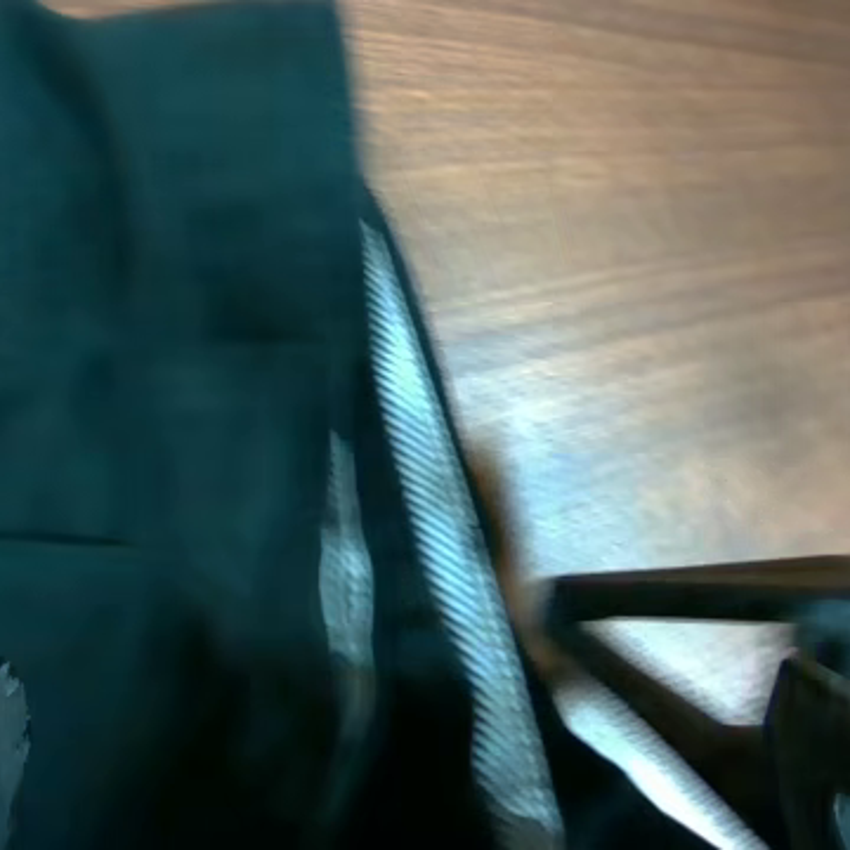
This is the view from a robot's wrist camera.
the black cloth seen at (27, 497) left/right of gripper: left
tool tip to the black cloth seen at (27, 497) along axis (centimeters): 7.6
